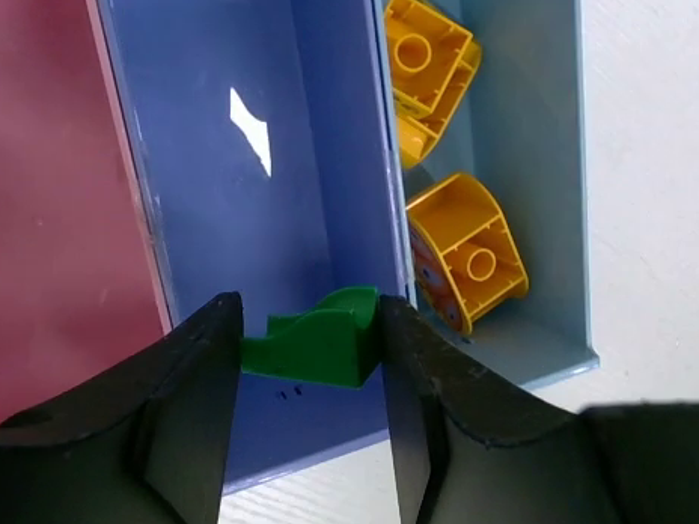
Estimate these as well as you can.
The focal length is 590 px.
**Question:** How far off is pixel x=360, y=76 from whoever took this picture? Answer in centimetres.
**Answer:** 18.1 centimetres.

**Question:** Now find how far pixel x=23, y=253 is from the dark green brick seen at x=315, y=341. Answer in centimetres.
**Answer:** 13.4 centimetres.

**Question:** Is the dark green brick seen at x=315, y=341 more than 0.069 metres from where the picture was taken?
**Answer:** Yes.

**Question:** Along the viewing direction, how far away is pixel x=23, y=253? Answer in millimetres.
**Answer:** 210 millimetres.

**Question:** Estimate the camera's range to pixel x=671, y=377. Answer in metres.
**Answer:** 0.355 metres.

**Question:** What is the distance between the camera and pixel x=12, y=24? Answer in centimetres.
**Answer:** 19.2 centimetres.

